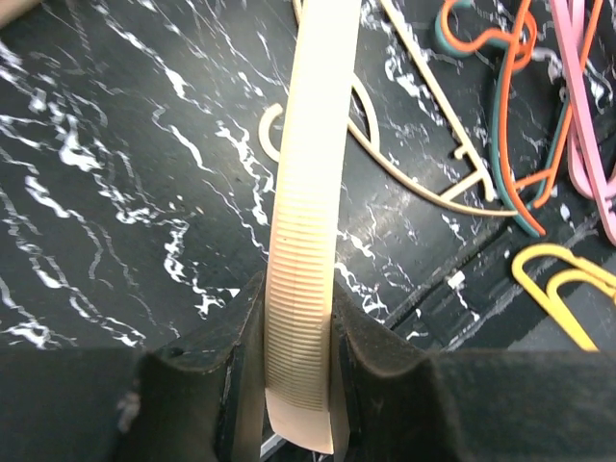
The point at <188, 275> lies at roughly 401 millimetres from the camera.
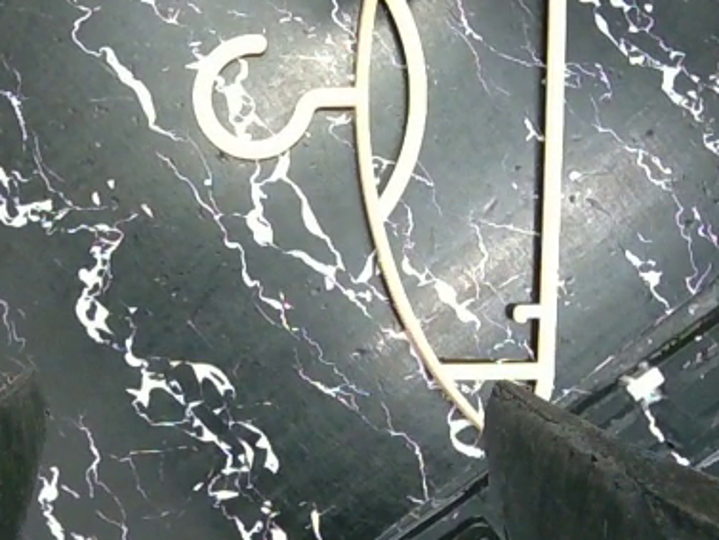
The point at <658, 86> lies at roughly 439 millimetres from the camera.
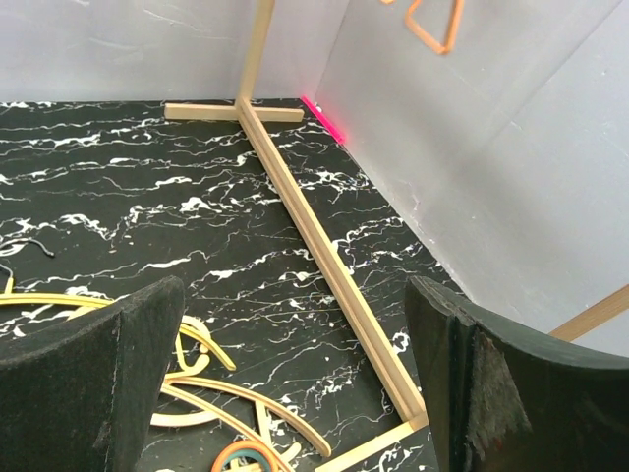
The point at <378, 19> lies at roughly 701 millimetres from the camera.
